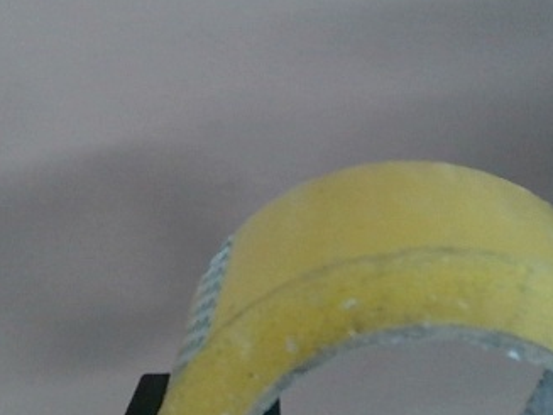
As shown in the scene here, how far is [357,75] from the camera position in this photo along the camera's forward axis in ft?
1.130

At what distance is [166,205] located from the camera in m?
0.347

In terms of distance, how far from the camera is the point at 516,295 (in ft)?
0.360

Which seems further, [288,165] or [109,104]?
[288,165]

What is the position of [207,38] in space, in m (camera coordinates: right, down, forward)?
(-0.035, -0.084, 0.324)

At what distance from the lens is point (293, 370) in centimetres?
11.7

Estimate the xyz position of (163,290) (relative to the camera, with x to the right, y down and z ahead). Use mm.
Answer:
(-63, 46, 361)

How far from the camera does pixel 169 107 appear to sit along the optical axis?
1.085 feet

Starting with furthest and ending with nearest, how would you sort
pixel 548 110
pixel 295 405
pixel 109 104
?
pixel 295 405, pixel 548 110, pixel 109 104

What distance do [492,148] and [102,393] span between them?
26.2 cm

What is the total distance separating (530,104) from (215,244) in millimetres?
192

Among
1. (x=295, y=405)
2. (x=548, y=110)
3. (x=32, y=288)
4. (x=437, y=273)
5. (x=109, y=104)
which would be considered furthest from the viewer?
(x=295, y=405)

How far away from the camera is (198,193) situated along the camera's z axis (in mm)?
348

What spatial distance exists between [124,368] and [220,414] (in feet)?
0.872

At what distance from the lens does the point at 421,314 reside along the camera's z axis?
112 mm

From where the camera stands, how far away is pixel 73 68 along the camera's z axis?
315mm

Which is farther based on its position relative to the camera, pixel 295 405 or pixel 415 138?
pixel 295 405

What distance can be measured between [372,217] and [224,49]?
22.6 centimetres

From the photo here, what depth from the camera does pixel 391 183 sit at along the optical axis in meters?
0.134

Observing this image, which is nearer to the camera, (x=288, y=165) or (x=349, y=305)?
(x=349, y=305)

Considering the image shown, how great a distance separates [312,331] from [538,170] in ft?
1.018

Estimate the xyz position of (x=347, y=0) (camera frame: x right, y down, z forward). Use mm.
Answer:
(36, -105, 331)

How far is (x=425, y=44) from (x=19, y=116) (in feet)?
0.693
